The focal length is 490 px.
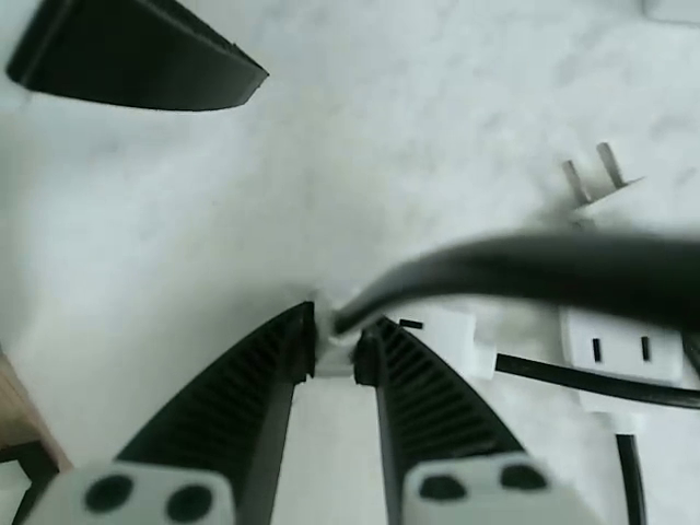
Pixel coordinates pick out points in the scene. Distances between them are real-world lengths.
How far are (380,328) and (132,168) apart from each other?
4.31 inches

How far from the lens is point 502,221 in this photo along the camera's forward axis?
16.5 cm

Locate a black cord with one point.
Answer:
(526, 272)

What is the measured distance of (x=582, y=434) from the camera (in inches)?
6.02

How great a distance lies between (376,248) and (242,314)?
50 millimetres

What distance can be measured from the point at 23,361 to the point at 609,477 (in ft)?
0.62

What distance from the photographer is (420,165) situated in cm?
17.0

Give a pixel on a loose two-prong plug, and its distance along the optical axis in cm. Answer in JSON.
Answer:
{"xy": [618, 210], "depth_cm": 16.2}

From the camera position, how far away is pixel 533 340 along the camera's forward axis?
15.8 cm

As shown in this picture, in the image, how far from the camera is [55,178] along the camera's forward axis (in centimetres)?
17.4

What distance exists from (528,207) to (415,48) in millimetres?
70

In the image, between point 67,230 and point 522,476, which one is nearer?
point 522,476

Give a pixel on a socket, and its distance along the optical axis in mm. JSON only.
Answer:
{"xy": [614, 353], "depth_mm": 138}

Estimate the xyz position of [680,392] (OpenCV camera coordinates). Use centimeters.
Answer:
(8.9, 3.6, 13.8)

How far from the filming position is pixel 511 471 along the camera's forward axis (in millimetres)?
77

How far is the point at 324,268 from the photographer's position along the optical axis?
0.540ft

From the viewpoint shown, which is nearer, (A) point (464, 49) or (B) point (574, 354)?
(B) point (574, 354)

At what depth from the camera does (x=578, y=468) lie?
15.1cm

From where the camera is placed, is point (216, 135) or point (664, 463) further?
point (216, 135)

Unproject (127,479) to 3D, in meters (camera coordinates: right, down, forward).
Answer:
(-0.035, 0.032, 0.074)

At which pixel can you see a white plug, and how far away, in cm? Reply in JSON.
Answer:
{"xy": [450, 335], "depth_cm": 15.0}
